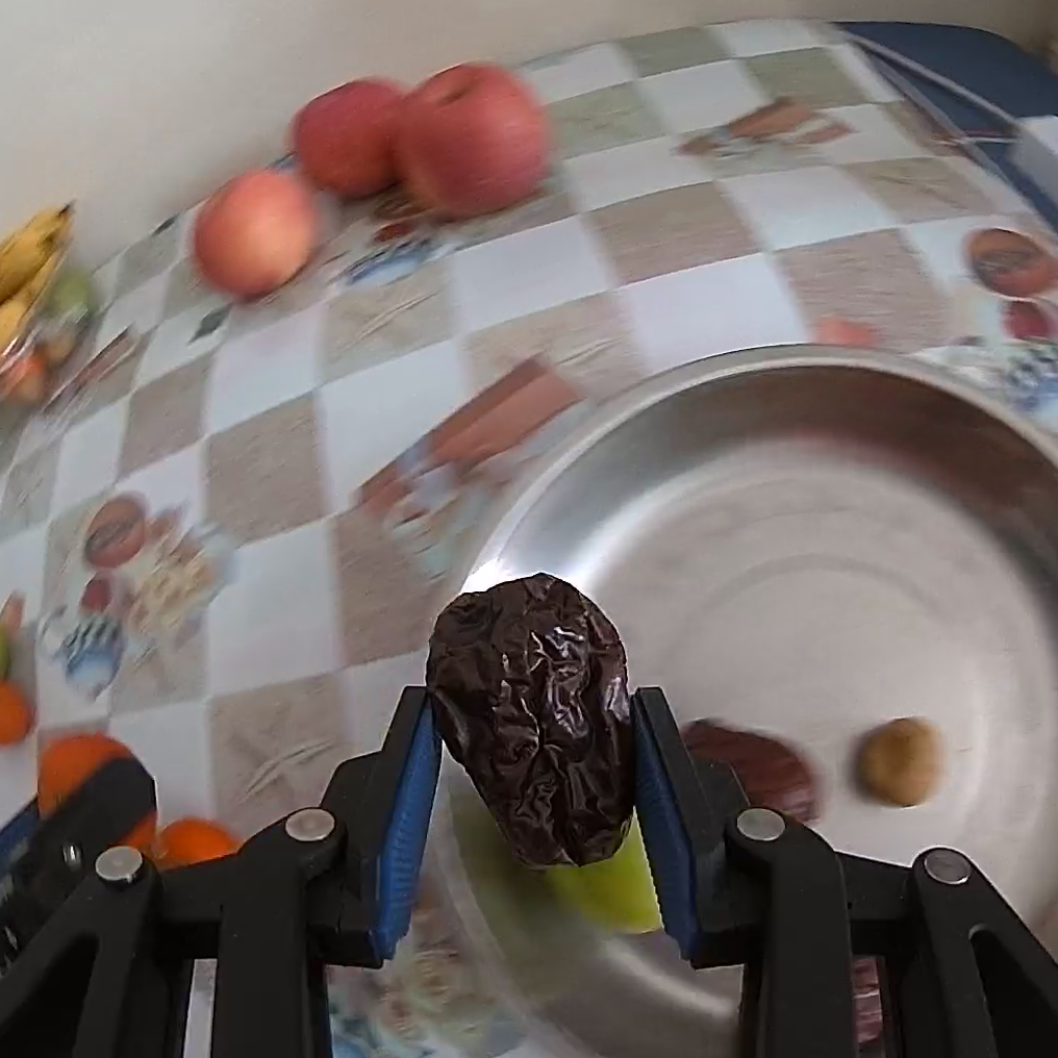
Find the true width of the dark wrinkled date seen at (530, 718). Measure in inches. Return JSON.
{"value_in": 1.3}

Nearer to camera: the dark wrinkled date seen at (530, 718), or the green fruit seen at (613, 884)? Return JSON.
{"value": "dark wrinkled date"}

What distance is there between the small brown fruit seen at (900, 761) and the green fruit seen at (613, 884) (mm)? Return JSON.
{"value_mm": 82}

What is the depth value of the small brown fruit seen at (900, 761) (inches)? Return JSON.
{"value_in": 5.6}

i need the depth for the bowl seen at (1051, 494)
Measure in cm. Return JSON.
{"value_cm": 15.0}

